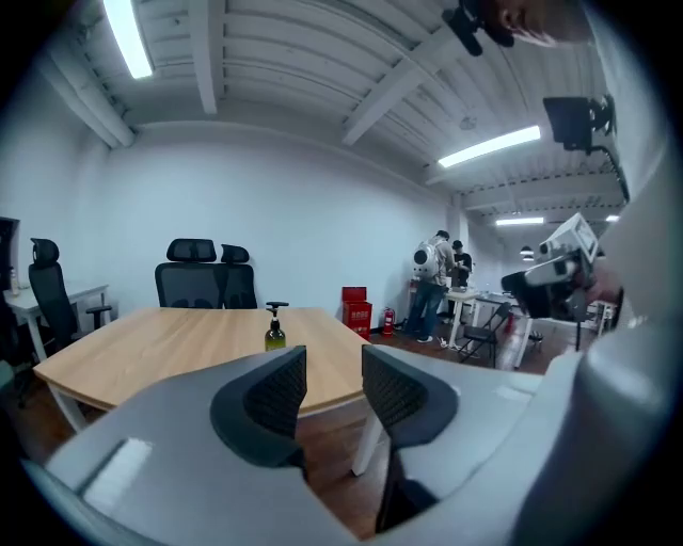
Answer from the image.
Seen from the camera, the point at (255,273) lies at a depth of 4.5 feet.
From the viewpoint of this photo, the point at (477,202) is 7.7 feet away.
Of the point at (460,238) and the point at (367,199), the one nearer the lens is the point at (367,199).
Straight-line distance, the point at (367,199) to the point at (290,221): 3.0 feet.
The camera is separated from the point at (486,276) by 11.0 feet.
The estimated depth of the point at (290,221) from the camera is 4.8 feet.
The actual distance between the point at (486,276) and the point at (205,247) is close to 17.2 feet.
Judging by eye, the point at (205,247) is 2.6 feet from the camera.
